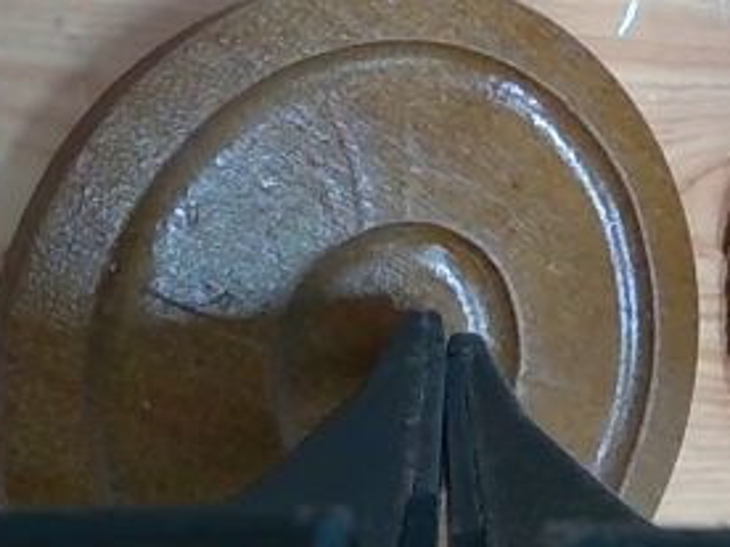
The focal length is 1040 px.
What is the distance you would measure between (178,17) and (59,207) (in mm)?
31

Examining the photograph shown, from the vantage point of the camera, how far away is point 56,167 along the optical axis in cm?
12.5

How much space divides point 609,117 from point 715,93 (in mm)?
37

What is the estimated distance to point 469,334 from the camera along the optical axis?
138 millimetres

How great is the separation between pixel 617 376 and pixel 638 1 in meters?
0.06

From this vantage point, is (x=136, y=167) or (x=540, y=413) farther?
(x=540, y=413)

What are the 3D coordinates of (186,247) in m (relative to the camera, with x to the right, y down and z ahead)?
(-0.022, -0.003, 0.129)

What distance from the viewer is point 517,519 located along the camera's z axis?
80 mm

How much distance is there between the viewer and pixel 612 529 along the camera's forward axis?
1.36 inches

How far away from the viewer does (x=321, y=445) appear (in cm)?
9.8

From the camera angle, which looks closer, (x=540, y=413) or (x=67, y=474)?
(x=67, y=474)

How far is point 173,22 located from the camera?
0.13 metres

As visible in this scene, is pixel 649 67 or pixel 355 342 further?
pixel 649 67

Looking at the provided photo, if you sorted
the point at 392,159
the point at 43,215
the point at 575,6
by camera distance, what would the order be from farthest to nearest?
the point at 575,6, the point at 392,159, the point at 43,215

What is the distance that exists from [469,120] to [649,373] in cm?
5.3

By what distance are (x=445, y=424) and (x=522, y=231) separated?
0.05 metres

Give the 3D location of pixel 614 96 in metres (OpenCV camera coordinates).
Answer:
(0.038, -0.027, 0.156)

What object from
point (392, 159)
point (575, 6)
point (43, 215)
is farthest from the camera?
point (575, 6)

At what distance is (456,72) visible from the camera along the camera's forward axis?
0.14 meters

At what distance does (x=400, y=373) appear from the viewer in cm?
12.0

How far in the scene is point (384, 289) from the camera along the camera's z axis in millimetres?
144

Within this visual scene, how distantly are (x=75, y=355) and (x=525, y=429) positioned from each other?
0.05 meters

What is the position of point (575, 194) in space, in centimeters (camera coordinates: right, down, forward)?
(3.2, -1.2, 15.7)
